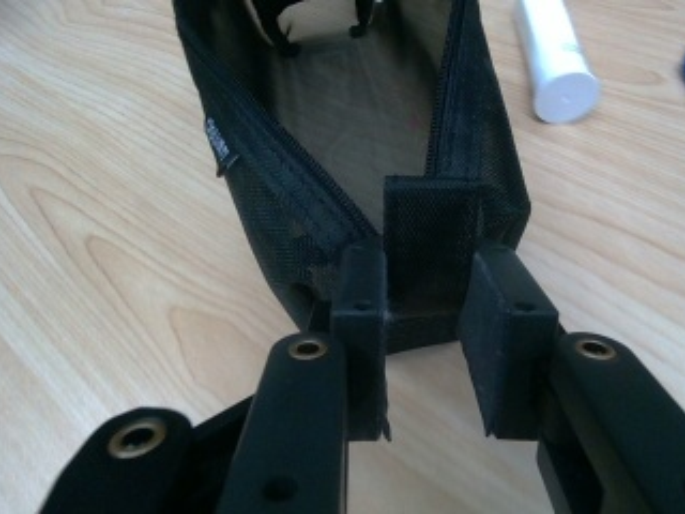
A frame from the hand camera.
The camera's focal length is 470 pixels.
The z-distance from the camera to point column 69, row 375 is 7 inches.
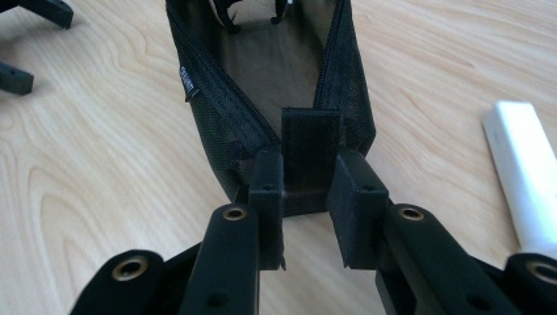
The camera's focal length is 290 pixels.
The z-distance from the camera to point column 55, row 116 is 9 inches.
